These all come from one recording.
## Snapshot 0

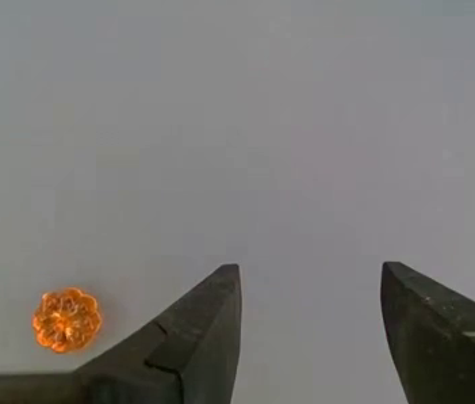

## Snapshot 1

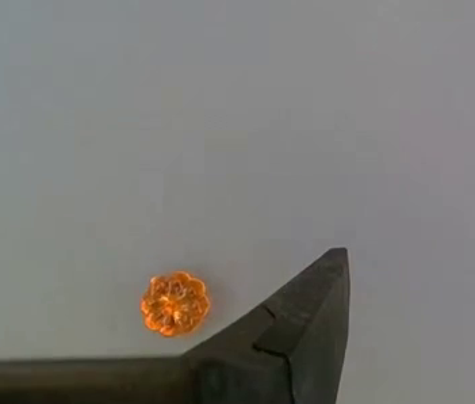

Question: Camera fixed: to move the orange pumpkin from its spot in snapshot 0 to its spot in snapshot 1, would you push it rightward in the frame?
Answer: Yes

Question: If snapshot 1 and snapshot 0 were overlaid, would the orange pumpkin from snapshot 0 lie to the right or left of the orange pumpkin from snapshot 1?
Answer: Left

